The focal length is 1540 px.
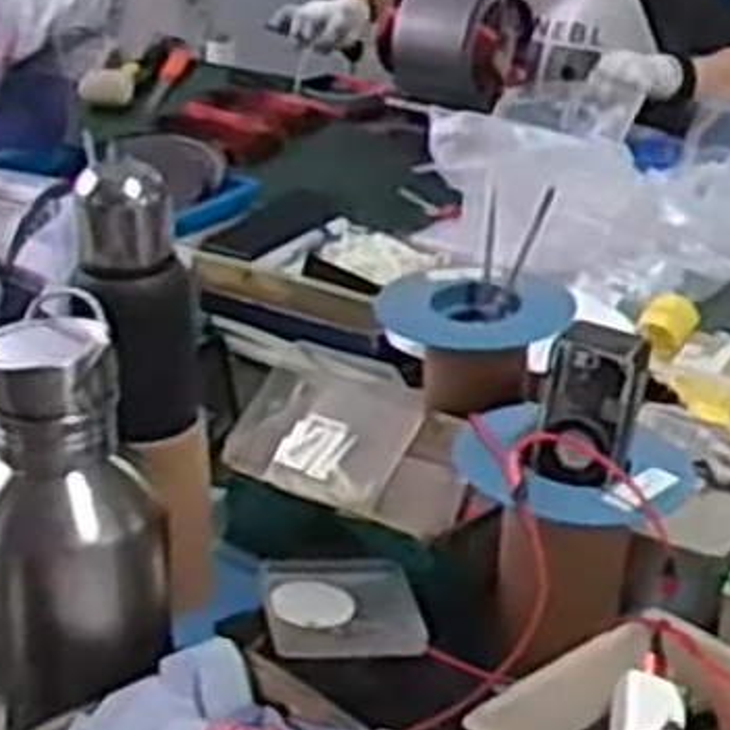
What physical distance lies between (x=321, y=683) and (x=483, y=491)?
0.187 m

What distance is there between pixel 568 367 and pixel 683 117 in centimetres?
119.6

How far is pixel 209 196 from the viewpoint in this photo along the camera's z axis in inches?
66.60

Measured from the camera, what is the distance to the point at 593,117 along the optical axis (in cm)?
174.4

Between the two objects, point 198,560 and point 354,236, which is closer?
point 198,560

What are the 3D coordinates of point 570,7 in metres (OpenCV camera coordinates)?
(0.288, -0.498, 2.160)

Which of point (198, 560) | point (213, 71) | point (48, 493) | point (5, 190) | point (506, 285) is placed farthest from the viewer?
point (213, 71)

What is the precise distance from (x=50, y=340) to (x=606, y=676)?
1.283 ft

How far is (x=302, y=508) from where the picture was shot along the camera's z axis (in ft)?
3.618

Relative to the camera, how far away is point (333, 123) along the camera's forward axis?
2190mm

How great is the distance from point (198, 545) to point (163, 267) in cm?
22.1

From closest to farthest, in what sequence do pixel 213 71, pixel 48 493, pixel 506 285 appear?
pixel 48 493, pixel 506 285, pixel 213 71

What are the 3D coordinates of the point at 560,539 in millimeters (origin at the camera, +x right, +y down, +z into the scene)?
(127, 114, 992)

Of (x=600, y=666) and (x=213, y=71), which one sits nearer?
(x=600, y=666)

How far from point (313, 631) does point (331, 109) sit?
1.303 metres

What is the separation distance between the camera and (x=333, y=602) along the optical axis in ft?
3.383

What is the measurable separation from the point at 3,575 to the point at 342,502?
0.846ft

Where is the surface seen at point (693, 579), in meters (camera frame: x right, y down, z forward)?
(0.227, 0.148, 1.045)

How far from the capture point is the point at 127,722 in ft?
2.899

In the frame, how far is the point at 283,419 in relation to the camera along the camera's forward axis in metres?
1.182

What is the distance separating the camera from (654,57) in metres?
2.017

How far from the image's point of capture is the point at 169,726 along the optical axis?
0.895 metres

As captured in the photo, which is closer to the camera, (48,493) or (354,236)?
(48,493)
